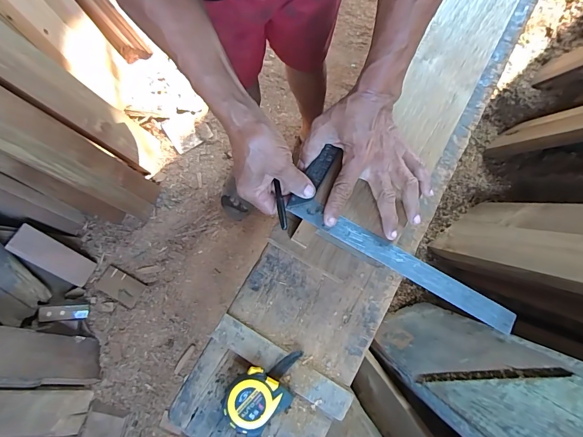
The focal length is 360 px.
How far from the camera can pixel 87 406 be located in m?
0.89

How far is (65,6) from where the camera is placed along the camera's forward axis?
94.5 cm

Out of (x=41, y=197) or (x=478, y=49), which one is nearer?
(x=478, y=49)

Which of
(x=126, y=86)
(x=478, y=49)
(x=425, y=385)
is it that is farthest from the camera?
(x=126, y=86)

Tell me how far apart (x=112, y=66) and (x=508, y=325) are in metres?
1.23

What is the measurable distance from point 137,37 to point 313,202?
1096mm

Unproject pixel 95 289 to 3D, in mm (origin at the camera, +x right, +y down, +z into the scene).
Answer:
(-562, 204, 990)

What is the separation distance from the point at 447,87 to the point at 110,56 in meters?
1.05

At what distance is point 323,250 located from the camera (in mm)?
467

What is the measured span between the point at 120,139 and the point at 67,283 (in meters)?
0.44

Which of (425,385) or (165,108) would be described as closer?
(425,385)

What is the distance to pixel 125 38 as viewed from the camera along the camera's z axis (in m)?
1.19

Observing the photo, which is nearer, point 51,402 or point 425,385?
point 425,385

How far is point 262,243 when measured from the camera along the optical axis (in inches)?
42.55

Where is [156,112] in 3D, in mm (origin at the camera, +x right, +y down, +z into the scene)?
(-451, -355, 1166)

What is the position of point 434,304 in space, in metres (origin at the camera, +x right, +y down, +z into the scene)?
(0.357, 0.216, 0.923)

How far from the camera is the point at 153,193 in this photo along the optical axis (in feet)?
3.60

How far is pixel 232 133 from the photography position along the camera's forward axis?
397 millimetres

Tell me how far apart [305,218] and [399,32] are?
0.23 m

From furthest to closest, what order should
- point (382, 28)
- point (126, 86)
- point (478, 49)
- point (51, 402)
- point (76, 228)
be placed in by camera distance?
1. point (126, 86)
2. point (76, 228)
3. point (51, 402)
4. point (478, 49)
5. point (382, 28)

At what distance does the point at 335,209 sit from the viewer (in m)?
0.43

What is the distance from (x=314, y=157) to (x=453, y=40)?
267 millimetres

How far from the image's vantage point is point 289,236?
1.531 ft
